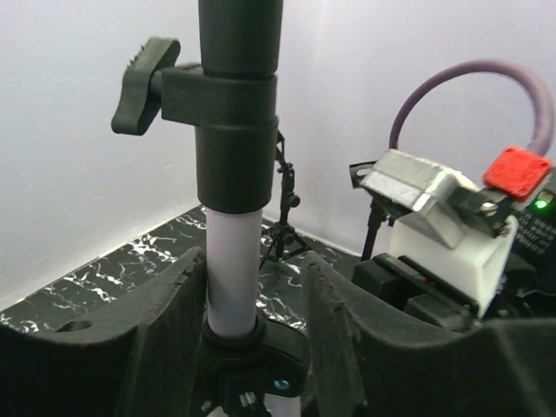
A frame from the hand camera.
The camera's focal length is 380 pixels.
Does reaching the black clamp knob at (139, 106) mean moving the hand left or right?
left

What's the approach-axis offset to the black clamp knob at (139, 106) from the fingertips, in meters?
0.014 meters

